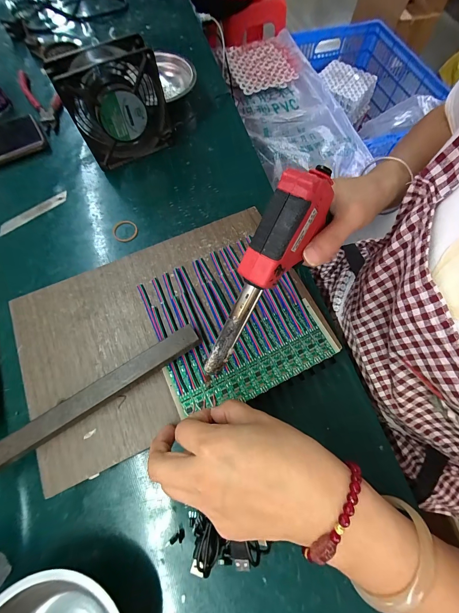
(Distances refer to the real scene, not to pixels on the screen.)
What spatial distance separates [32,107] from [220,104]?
0.995 ft

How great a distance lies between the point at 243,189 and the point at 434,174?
244 mm

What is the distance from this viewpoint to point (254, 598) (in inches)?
8.81

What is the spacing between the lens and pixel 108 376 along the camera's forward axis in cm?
24.8

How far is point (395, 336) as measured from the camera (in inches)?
9.17

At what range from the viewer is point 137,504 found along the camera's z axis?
25.3cm

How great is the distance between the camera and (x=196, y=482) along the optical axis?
0.170 m

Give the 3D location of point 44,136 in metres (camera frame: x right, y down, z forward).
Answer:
(-0.281, -0.258, 0.416)

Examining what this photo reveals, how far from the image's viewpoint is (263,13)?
4.096 feet

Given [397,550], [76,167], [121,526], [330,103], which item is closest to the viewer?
[397,550]

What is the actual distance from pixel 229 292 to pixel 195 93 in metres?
0.365

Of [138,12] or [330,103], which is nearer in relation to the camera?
[138,12]

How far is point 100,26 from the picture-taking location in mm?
526

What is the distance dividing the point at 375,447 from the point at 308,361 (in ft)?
0.353

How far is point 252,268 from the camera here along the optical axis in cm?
19.1

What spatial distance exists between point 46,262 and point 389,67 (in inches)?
64.66

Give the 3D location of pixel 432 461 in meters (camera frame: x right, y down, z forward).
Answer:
(0.248, 0.189, 0.316)

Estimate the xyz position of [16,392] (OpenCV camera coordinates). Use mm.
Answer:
(-232, 93, 295)

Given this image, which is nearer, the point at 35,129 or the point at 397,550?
the point at 397,550

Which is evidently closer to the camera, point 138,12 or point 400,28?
point 138,12

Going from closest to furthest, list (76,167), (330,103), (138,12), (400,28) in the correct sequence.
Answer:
(76,167)
(138,12)
(330,103)
(400,28)

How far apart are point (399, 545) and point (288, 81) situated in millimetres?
1246

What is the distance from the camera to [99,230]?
0.363 m
